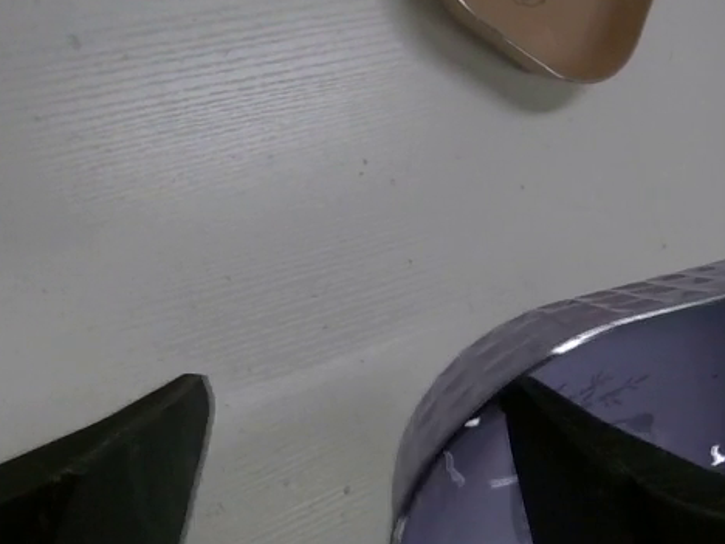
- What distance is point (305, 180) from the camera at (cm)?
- 31.2 cm.
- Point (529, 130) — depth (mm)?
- 363 mm.
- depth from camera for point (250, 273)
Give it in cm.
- 30.2 cm.
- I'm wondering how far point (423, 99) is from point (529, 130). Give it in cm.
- 7.1 cm.
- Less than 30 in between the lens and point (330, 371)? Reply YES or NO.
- YES.
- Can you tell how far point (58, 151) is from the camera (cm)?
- 27.0 cm.
